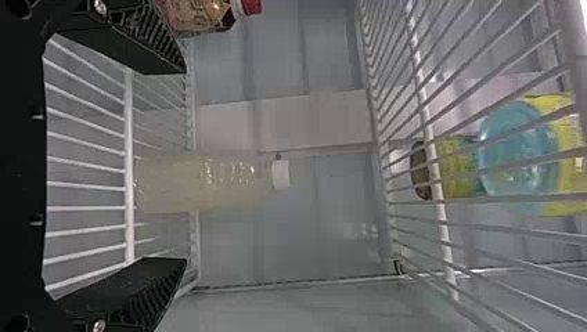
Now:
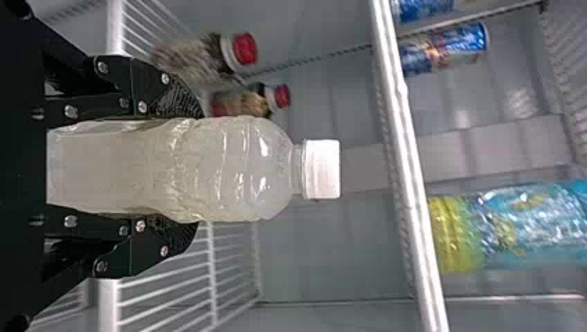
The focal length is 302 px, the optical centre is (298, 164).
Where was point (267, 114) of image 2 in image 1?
[228, 20]
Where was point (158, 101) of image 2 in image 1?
moved
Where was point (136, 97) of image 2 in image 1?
moved
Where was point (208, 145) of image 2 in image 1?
moved
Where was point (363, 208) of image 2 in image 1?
[336, 168]
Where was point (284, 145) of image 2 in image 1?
moved
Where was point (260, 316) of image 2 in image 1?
[202, 305]
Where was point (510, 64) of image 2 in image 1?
[501, 16]
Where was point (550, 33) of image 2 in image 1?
out of view
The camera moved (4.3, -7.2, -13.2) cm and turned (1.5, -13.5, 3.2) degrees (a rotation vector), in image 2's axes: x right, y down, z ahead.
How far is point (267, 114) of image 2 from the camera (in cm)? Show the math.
Same point in image 1: (228, 20)
Lens distortion: small
With the camera's turn undone = (228, 20) rotated by (-1.5, 13.5, -3.2) degrees = (293, 36)
Parallax in y = 36 - 114 = -78 px
Pixels from centre = 36 - 164 = -128 px
Depth = (focal length · move down - pixels from centre · move ahead) / parallax = (302 · (-7.2) - (-128) · (-13.2)) / (-78) = (-2174.4 - 1689.6) / (-78) = -3864 / (-78) = 49.5 cm
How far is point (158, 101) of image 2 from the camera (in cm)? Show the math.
Same point in image 1: it moved, so can't triangulate
Depth ≈ 14.6 cm
